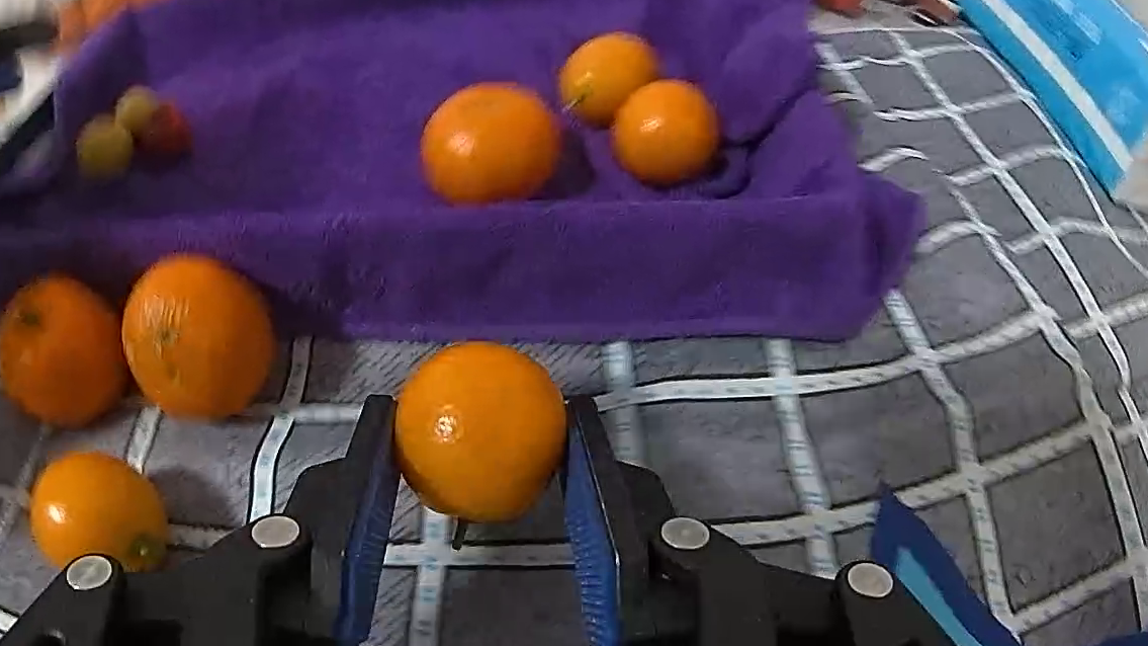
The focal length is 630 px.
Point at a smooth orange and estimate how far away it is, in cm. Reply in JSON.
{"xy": [481, 410], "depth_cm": 10.3}
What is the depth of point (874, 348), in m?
0.141
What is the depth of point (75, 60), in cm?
26.8
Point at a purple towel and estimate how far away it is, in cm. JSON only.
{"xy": [307, 81], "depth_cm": 27.0}
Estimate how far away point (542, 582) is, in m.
0.115
